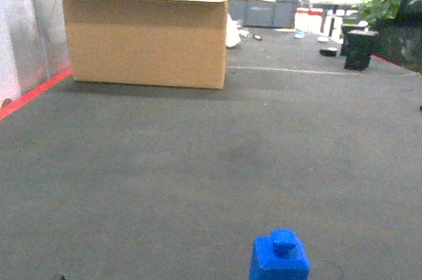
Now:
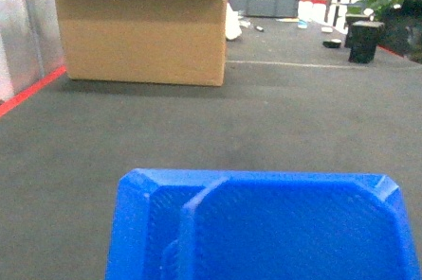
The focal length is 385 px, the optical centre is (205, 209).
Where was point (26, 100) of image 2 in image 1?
[32, 100]
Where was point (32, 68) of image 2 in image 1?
[39, 70]
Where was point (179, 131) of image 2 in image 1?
[183, 128]
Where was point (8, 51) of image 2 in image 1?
[16, 52]
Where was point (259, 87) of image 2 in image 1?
[259, 90]
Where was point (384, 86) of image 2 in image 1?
[379, 91]
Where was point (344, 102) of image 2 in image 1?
[341, 105]
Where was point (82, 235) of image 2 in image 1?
[95, 219]
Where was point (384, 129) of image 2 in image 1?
[380, 129]
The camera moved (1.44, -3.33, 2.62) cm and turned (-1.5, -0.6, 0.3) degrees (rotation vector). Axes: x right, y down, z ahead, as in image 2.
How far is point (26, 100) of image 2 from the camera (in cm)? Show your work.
Same point in image 1: (32, 100)
Lens distortion: small
With the camera's turn undone = (32, 100) rotated by (1.5, 0.6, -0.3) degrees = (35, 90)
Parallax in y = 90 − 100 = -10 px
Pixels from centre = 90 − 209 = -119 px
Depth = (focal length × move down − pixels from centre × move ahead) / parallax = (385 × (-3.33) − (-119) × 2.62) / (-10) = (-1282.05 − (-311.78)) / (-10) = -970.27 / (-10) = 97.0 cm
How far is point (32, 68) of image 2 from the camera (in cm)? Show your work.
Same point in image 1: (39, 70)
Lens distortion: small
With the camera's turn undone = (39, 70) rotated by (1.5, 0.6, -0.3) degrees = (41, 60)
Parallax in x = 41 − 32 = 9 px, too small to triangulate
Depth by eye ≈ 111.2 cm
